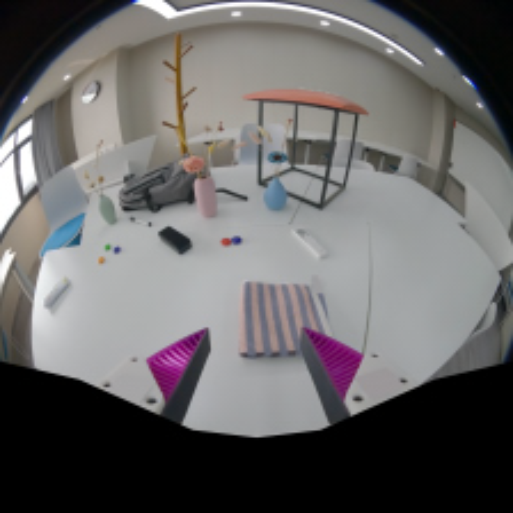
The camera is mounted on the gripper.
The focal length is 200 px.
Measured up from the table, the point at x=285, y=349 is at 1.7 cm.
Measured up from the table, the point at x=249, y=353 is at 2.3 cm.
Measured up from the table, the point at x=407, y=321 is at 0.0 cm.
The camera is 40.3 cm above the table.
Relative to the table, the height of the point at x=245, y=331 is 2.5 cm.
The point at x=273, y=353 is 1.6 cm above the table.
